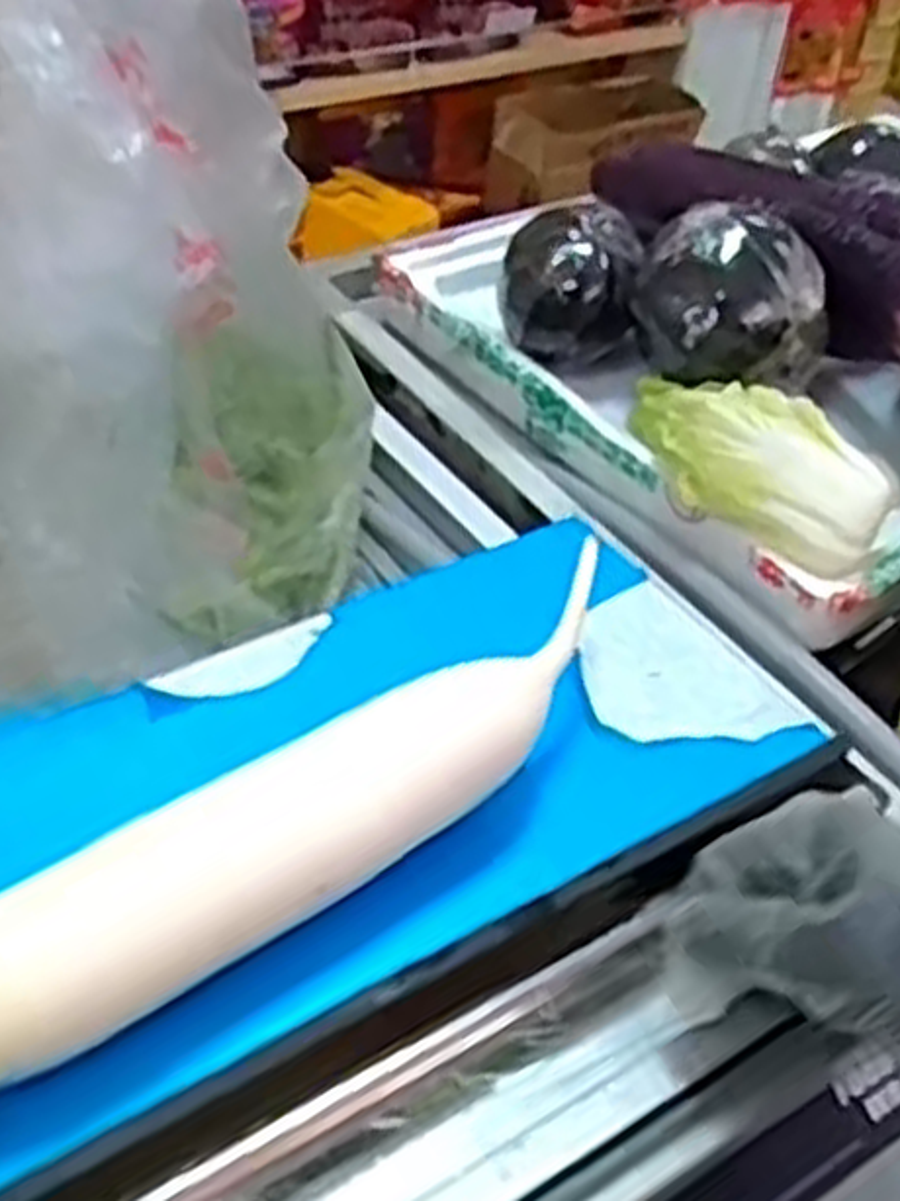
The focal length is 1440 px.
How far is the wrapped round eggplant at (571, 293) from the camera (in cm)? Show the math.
Endpoints: (574, 201), (574, 368)
Actual span ≈ 11.7 cm
Span in the image = 368 - 201 = 167 px
Depth = focal length * actual span / span in the image = 1440 * 11.7 / 167 = 100.9 cm
